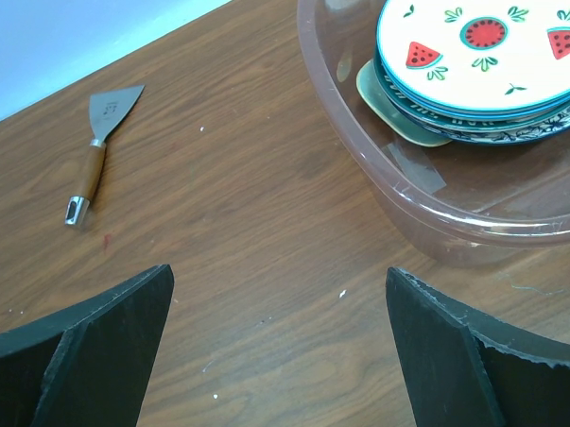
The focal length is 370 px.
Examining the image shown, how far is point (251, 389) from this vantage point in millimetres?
333

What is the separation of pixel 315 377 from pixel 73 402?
27.1cm

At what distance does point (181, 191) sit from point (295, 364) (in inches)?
9.27

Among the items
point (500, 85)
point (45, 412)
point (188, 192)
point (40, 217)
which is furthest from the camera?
point (40, 217)

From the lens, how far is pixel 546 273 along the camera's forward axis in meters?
0.308

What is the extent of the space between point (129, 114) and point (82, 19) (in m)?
0.164

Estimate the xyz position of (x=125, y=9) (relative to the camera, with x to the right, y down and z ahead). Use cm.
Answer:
(-23.4, -29.9, 54.5)

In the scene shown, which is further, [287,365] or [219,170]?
[219,170]

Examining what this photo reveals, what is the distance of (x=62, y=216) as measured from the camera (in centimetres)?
47.2

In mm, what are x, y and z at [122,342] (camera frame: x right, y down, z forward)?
(-46, 37, 106)

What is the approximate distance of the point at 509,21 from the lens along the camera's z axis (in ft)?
1.089

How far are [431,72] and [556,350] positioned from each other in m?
0.323

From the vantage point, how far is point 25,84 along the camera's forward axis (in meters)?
0.579

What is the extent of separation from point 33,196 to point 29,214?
0.027 meters

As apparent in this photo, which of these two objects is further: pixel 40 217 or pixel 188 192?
pixel 40 217

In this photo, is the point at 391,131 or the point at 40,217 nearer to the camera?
the point at 391,131

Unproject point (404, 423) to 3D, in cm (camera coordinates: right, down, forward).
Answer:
(9.7, 17.1, 29.2)

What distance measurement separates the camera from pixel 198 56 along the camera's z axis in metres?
0.527

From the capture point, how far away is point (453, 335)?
0.085 m

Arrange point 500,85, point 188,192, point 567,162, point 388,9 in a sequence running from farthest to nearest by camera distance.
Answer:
point 188,192 → point 388,9 → point 567,162 → point 500,85

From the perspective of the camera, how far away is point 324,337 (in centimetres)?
33.5

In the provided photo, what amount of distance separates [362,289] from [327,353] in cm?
6.6

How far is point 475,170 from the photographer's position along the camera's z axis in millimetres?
356
